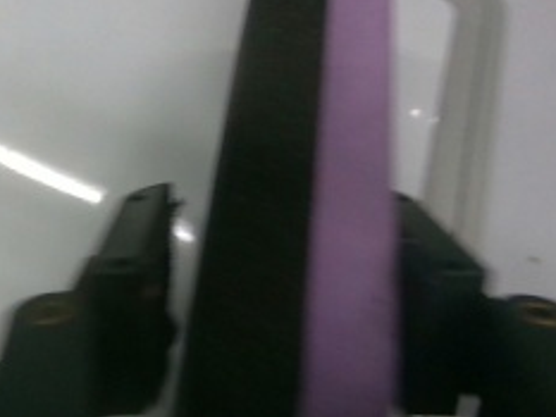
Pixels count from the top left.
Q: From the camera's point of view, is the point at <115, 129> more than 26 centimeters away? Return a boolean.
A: False
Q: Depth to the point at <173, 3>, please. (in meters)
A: 0.156 meters.
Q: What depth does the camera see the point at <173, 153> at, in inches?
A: 5.3 inches.
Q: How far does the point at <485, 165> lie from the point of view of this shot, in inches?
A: 6.6 inches.
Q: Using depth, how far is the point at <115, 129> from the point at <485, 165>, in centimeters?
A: 11.1 centimeters.
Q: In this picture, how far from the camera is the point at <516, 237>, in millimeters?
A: 159 millimeters.
